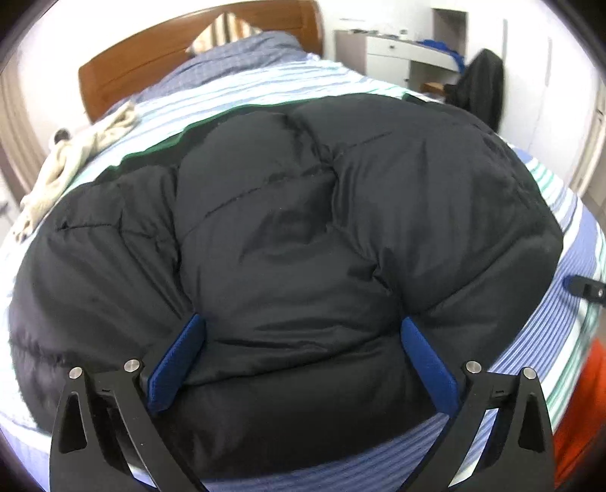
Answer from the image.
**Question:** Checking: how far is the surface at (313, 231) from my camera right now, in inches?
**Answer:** about 4.3 in

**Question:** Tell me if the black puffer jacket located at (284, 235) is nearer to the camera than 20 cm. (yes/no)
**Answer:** yes

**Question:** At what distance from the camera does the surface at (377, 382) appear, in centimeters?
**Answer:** about 8.1 cm

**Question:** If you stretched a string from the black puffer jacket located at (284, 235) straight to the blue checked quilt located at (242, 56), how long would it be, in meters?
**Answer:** about 1.370 m

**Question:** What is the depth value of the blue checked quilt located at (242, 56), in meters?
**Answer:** about 0.921 m

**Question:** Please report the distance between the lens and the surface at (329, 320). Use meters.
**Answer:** about 0.089 m

